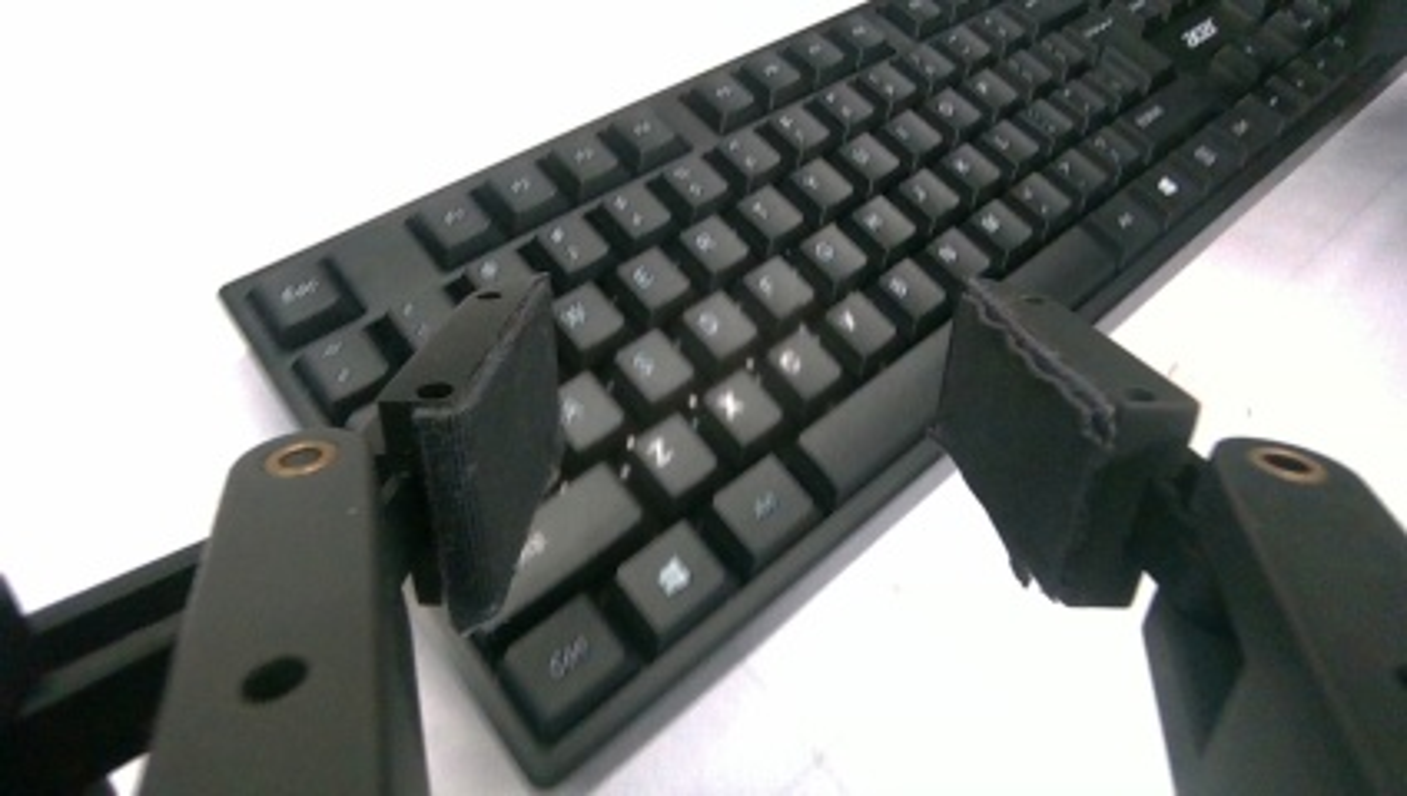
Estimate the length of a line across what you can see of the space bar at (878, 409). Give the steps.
Real size ≈ 1.6 cm
Edges: (863, 389), (908, 447)
Size in the image = √((908 - 863)² + (447 - 389)²) = 73 px
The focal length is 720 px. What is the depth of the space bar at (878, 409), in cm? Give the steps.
Distance from the camera = focal length · real size / size in the image = 720 · 1.6 / 73 = 15.8 cm
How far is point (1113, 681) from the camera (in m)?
0.155
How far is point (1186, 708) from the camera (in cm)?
6.9
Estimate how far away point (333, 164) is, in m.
0.201
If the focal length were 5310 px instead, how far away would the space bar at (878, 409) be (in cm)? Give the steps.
Distance from the camera = focal length · real size / size in the image = 5310 · 1.6 / 73 = 116.4 cm
